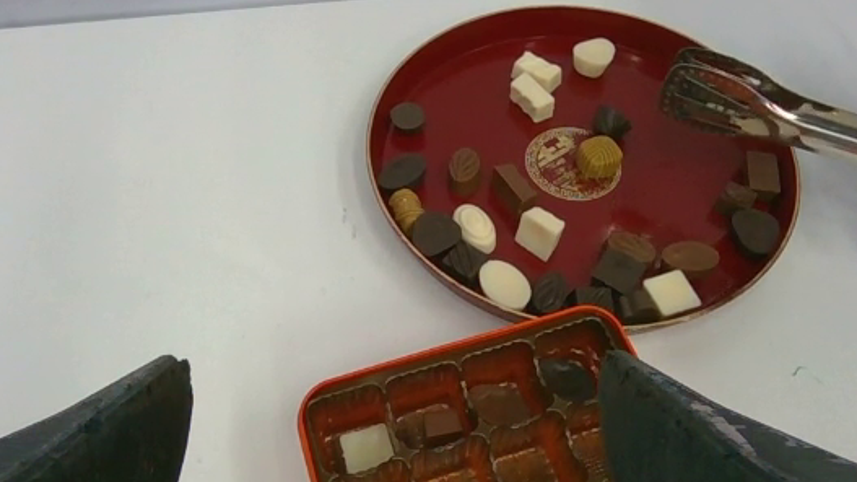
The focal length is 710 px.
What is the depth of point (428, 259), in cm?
45.2
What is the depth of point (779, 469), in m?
0.084
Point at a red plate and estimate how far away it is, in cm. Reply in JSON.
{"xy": [685, 162], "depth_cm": 51.9}
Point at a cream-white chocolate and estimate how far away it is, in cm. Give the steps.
Pixel: (474, 220)
Endpoints: (465, 204), (489, 252)
Span in pixels = √((489 − 465)² + (252 − 204)²) = 54 px
True span ≈ 3.8 cm
Depth = focal length × true span ÷ span in pixels = 710 × 3.8 ÷ 54 = 50.0 cm
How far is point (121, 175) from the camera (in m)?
0.522
